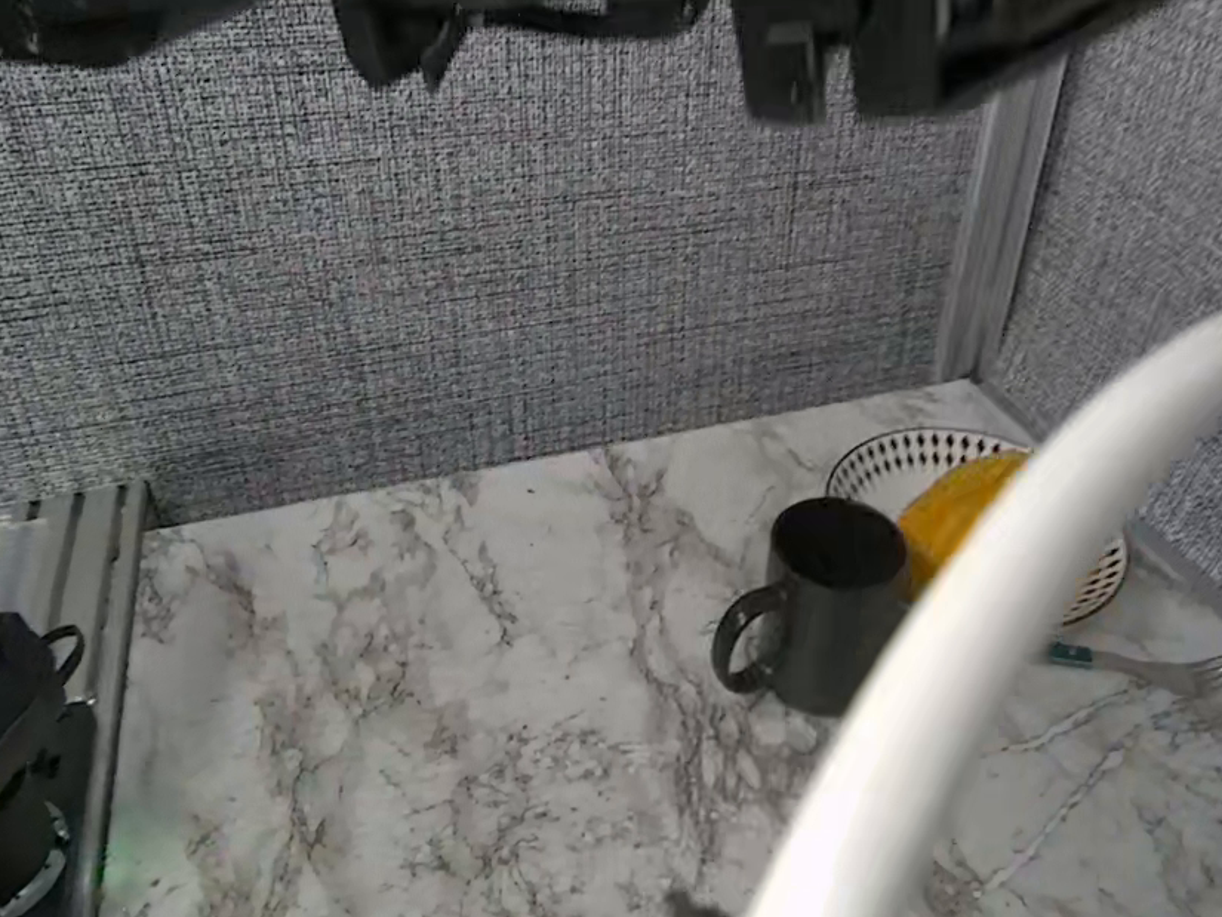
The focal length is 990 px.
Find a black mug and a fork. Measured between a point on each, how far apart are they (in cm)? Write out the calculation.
Black mug: at (839, 622), depth ≈ 56.5 cm
Fork: at (1204, 673), depth ≈ 65.0 cm
Offset across the image ≈ 25.9 cm
Depth offset = 65.0 − 56.5 = 8.5 cm
Straight-line distance = √(offset across the image² + depth offset²) = √(25.9² + 8.5²) = 27.3 cm
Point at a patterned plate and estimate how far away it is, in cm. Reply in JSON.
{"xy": [898, 462], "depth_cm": 78.2}
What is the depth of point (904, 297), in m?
0.929
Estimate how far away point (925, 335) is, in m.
0.959
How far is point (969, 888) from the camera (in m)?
0.523
